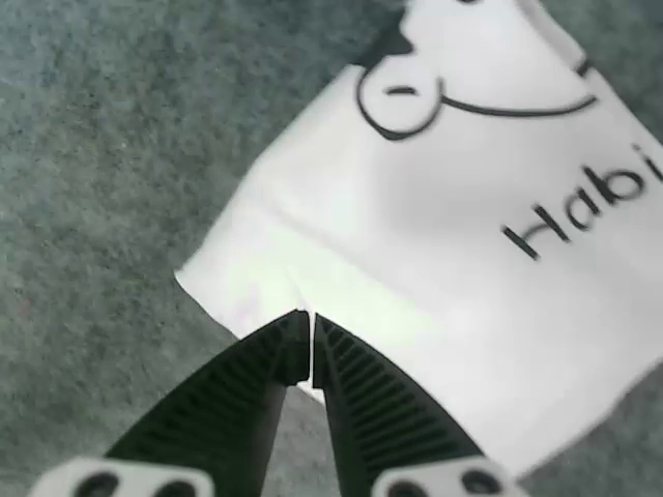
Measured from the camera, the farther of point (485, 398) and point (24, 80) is point (485, 398).
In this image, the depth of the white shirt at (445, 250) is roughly 17.4 cm.
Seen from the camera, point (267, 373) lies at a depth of 10.4 cm.
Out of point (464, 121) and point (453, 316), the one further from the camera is point (453, 316).
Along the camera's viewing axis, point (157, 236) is 18.0 cm out.
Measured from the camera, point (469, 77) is 15.2 cm away.
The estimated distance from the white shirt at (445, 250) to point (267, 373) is 9.3 cm.
